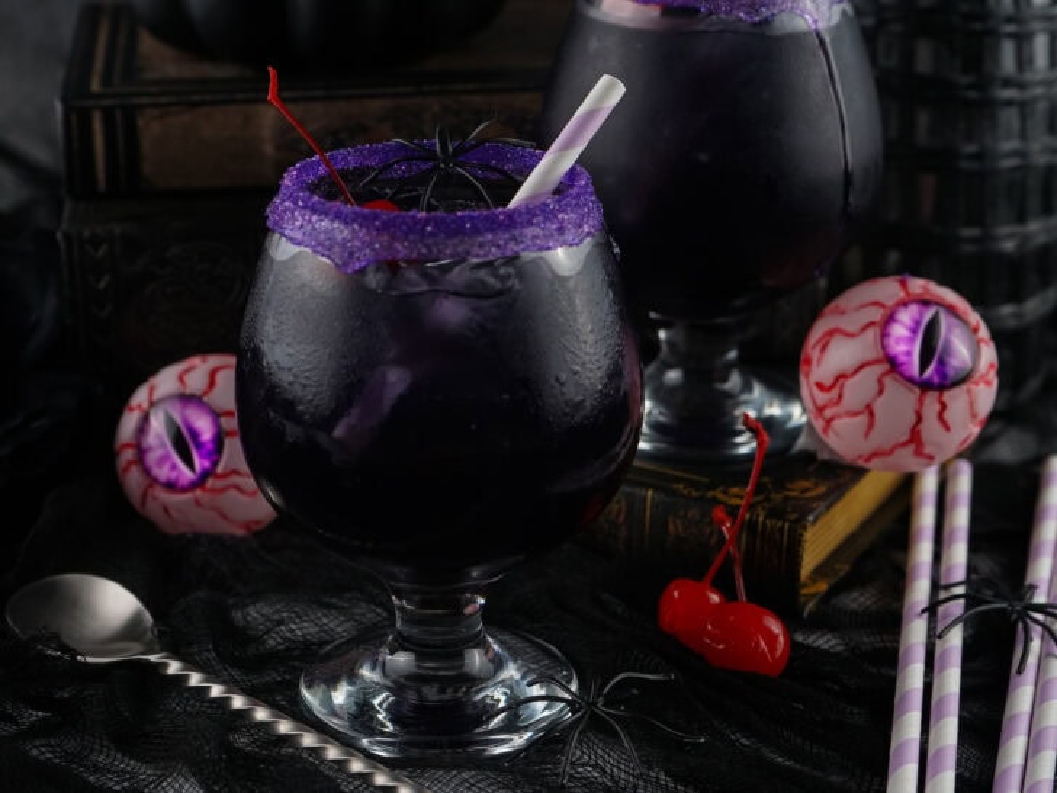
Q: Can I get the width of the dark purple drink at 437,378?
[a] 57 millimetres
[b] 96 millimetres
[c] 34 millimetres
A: b
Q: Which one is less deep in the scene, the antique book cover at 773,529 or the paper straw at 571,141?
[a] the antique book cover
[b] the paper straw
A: b
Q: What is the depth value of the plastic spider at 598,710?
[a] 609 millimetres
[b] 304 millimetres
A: a
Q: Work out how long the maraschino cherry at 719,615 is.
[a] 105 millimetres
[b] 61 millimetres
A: b
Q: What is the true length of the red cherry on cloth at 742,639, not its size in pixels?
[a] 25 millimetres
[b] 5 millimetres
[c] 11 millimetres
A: a
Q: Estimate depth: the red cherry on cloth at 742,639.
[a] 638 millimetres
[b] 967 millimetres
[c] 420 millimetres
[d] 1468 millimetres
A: a
